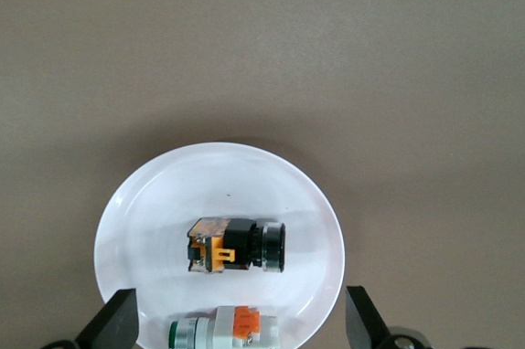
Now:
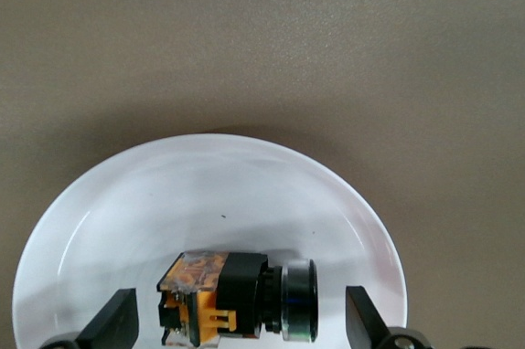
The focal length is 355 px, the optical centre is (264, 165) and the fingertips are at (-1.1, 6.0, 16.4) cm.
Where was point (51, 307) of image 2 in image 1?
[115, 252]
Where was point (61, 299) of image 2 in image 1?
[121, 247]
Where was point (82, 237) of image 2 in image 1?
[136, 207]
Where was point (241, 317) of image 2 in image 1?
[238, 254]
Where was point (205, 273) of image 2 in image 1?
[216, 228]
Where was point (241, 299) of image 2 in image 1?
[238, 243]
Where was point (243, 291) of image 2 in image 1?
[239, 239]
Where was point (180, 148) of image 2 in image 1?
[200, 151]
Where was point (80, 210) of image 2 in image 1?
[136, 189]
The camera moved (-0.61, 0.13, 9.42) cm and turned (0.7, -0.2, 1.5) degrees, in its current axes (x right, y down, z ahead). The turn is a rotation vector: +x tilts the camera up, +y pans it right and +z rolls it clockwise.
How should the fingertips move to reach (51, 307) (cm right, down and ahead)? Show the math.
In image 1: (115, 252)
Lens distortion: small
With the camera's turn undone = (115, 252) rotated by (-0.7, 0.2, -1.5) degrees = (118, 260)
Parallax in x = 118 - 51 = 67 px
Pixels from centre = 118 - 264 = -146 px
Depth = (focal length · move right - pixels from centre · move ahead) / parallax = (355 · (-0.61) - (-146) · 9.42) / 67 = (-216.55 - (-1375.32)) / 67 = 1158.77 / 67 = 17.3 cm
Right of the camera = (x - centre x) · depth / focal length = (51 - 264) · 17.3 / 355 = -10.4 cm
Down from the camera = (y - centre y) · depth / focal length = (307 - 165) · 17.3 / 355 = 6.9 cm
From the fingertips = (right, down, depth) - fingertips = (-10.4, 6.9, 17.3) - (-1.1, 6.0, 16.4) = (-9.3, 0.9, 0.9) cm
Between the fingers? no
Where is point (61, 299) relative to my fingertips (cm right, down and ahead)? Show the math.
In image 1: (121, 247)
Lens distortion: small
With the camera's turn undone = (121, 247) rotated by (-0.7, 0.2, -1.5) degrees = (124, 255)
Parallax in x = 124 - 61 = 63 px
Pixels from centre = 124 - 264 = -140 px
Depth = (focal length · move right - pixels from centre · move ahead) / parallax = (355 · (-0.61) - (-140) · 9.42) / 63 = (-216.55 - (-1318.8)) / 63 = 1102.25 / 63 = 17.5 cm
Right of the camera = (x - centre x) · depth / focal length = (61 - 264) · 17.5 / 355 = -10.0 cm
Down from the camera = (y - centre y) · depth / focal length = (299 - 165) · 17.5 / 355 = 6.6 cm
From the fingertips = (right, down, depth) - fingertips = (-10.0, 6.6, 17.5) - (-1.1, 6.0, 16.4) = (-8.9, 0.6, 1.1) cm
Between the fingers? no
